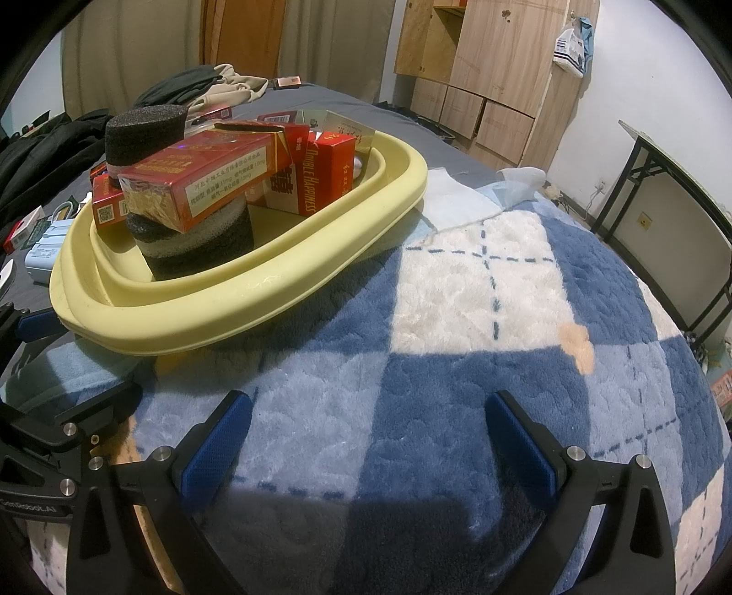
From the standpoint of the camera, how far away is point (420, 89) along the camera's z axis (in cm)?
158.2

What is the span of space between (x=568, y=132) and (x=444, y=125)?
34.19 inches

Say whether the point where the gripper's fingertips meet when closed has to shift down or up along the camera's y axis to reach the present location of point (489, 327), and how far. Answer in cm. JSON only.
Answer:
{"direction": "up", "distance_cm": 2.6}

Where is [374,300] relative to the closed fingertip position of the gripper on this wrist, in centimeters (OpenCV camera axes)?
(0.3, -4.1, 2.1)

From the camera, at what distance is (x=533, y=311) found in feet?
0.497

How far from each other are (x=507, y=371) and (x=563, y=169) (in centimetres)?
200.8

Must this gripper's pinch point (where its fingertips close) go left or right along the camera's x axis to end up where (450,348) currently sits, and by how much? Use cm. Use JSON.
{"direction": "right", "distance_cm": 4.0}

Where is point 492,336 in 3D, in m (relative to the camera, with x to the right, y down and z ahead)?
(0.067, 0.015, 0.140)

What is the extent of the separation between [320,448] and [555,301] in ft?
0.537

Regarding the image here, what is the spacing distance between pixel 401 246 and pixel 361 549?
0.165 meters

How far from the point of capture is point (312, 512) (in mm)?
86

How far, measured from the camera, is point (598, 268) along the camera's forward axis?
0.608 feet

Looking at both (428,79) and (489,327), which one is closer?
(489,327)

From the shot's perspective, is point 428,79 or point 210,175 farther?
point 428,79

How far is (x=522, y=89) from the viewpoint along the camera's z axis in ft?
3.441

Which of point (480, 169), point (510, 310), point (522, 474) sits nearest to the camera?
point (522, 474)

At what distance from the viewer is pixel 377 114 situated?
45.4cm

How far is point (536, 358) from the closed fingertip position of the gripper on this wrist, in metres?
0.091

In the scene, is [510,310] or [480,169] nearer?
[510,310]

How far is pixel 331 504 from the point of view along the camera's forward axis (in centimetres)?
8.9

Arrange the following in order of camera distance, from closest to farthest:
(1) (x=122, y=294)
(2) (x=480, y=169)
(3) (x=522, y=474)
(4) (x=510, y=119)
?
(3) (x=522, y=474) < (1) (x=122, y=294) < (2) (x=480, y=169) < (4) (x=510, y=119)

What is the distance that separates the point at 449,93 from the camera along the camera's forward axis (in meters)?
1.432

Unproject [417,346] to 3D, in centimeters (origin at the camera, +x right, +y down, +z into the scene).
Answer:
(2.5, 1.8, 13.5)

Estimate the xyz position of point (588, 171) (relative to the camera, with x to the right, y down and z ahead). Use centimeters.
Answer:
(141.0, -86.9, 124.1)

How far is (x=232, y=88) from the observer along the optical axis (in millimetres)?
445

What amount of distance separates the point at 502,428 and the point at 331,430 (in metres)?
0.069

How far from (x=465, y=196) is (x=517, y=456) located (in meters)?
0.215
